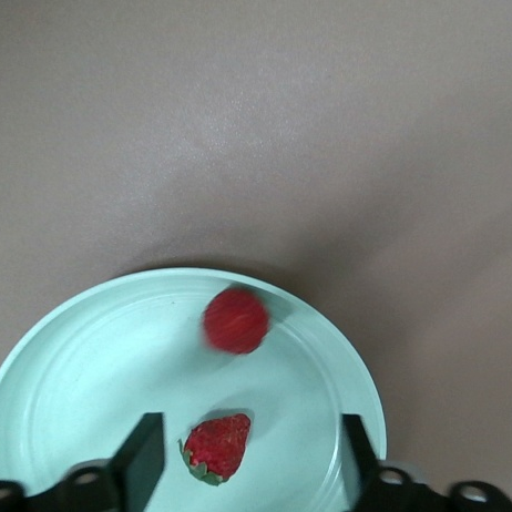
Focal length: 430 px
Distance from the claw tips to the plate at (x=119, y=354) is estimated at 4 in.
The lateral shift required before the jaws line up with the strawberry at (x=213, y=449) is 1 in left.
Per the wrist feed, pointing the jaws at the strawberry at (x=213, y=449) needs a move down.
